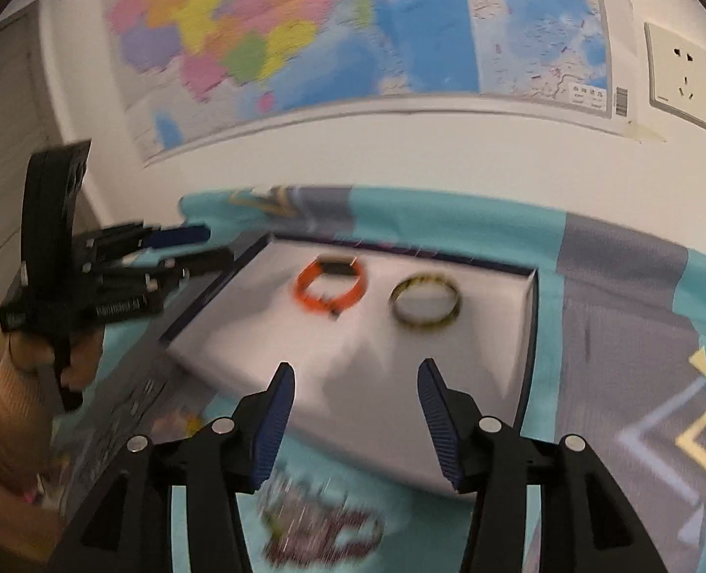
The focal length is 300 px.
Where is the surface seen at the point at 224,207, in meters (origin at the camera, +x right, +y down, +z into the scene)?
(-0.230, -0.144, 0.494)

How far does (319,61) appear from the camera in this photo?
0.275 meters

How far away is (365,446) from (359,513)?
0.148ft

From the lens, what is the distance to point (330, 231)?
41.3 cm

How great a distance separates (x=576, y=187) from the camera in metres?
0.230

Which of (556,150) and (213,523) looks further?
(556,150)

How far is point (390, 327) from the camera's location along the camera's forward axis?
0.242m

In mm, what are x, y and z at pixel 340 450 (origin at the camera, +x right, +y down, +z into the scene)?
(-7, 89, 146)

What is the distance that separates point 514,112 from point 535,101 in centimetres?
2.5

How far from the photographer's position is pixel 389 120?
294mm

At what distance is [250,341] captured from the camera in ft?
0.854

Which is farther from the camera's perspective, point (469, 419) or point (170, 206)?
point (170, 206)

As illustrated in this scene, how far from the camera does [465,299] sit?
24.5cm

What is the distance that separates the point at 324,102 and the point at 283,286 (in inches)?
8.85

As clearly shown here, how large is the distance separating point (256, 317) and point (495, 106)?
0.313 m

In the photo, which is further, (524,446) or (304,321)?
(304,321)

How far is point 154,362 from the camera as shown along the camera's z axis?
10.33 inches
